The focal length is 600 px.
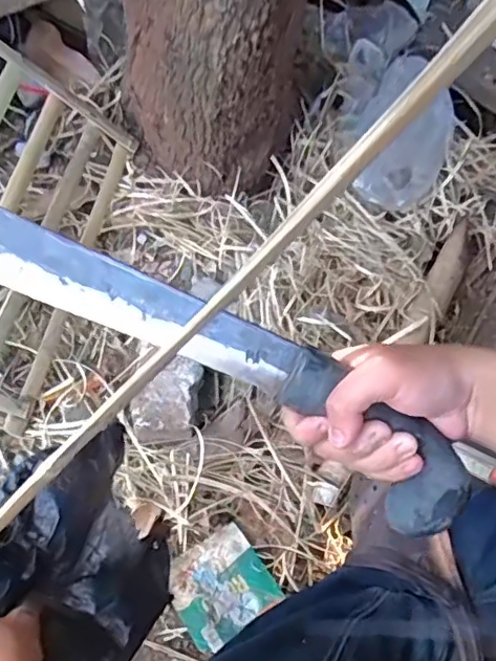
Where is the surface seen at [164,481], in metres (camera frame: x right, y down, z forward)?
(-0.106, 0.190, 0.724)

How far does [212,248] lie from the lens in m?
0.914

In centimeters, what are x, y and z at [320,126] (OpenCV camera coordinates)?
(11.2, -31.5, 100.6)

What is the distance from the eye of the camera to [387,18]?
1045 mm

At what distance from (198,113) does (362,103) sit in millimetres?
313

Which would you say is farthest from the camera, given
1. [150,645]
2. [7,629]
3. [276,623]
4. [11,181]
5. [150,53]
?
[11,181]

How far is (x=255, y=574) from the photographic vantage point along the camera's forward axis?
674 mm

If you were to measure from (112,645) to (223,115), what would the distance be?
66.5 cm

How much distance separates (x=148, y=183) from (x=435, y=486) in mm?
735

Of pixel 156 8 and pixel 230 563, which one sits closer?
pixel 230 563

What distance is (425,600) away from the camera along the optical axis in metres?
0.590

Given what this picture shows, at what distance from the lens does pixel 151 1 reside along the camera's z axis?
0.832 metres

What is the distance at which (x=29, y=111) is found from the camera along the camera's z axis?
1.052 metres

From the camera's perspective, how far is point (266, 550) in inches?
27.37

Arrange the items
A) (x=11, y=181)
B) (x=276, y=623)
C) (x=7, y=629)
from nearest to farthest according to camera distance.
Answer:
1. (x=7, y=629)
2. (x=276, y=623)
3. (x=11, y=181)

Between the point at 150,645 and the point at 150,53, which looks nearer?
the point at 150,645

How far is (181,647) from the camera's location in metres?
0.637

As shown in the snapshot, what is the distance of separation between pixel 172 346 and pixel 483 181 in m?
0.804

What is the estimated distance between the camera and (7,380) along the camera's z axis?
2.638 feet

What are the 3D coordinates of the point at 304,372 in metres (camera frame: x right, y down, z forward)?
(0.031, 0.025, 0.333)

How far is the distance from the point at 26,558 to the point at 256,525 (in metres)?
0.366

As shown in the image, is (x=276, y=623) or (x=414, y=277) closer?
(x=276, y=623)

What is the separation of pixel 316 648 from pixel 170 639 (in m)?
0.221
